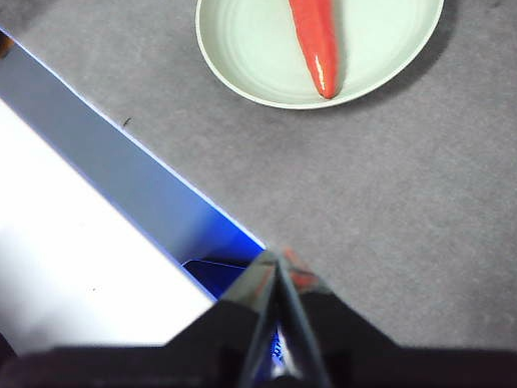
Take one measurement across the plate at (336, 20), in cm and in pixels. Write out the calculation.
Real span ~ 19.3 cm
Opposite edges: (195, 20), (437, 20)
Span in pixels = 437 - 195 = 242 px
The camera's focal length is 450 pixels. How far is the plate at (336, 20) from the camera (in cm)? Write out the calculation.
Distance = focal length * real span / span in pixels = 450 * 19.3 / 242 = 35.9 cm
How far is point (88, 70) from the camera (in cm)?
42.0
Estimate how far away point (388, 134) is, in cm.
33.5
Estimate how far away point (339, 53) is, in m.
0.366
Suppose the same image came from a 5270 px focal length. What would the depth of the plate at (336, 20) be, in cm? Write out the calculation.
Distance = focal length * real span / span in pixels = 5270 * 19.3 / 242 = 420.3 cm
